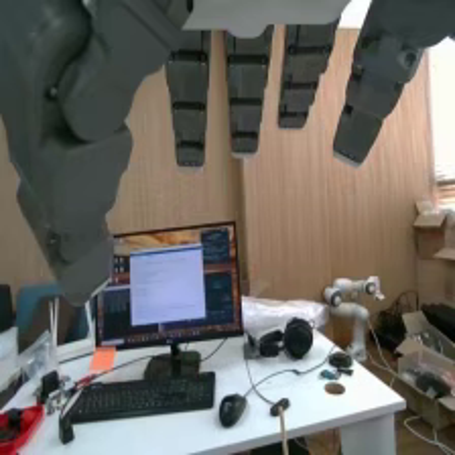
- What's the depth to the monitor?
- around 40.0 inches
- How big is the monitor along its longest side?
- around 19.4 inches
